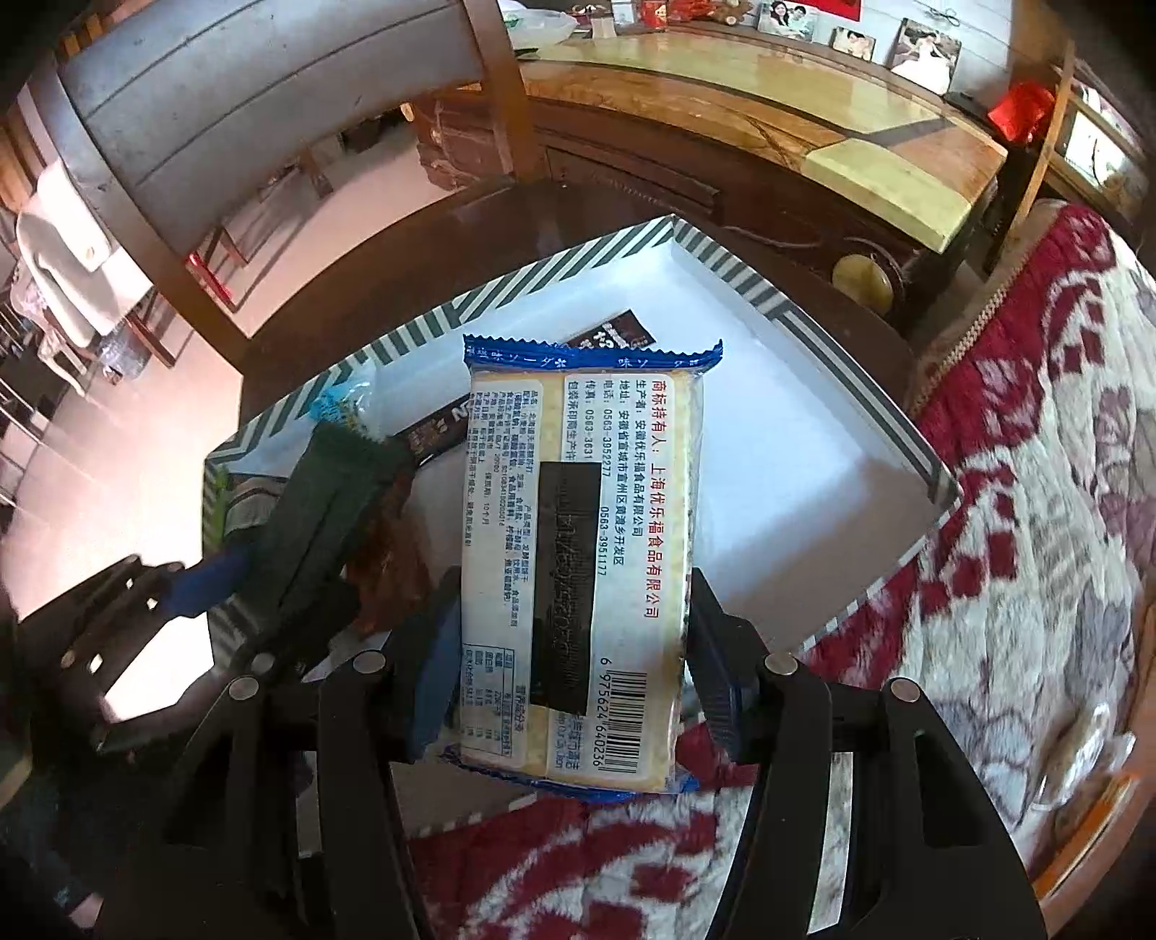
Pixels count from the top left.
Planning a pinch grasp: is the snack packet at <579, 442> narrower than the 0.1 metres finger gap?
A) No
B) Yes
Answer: B) Yes
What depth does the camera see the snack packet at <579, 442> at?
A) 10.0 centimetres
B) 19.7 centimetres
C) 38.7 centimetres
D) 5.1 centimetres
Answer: A) 10.0 centimetres
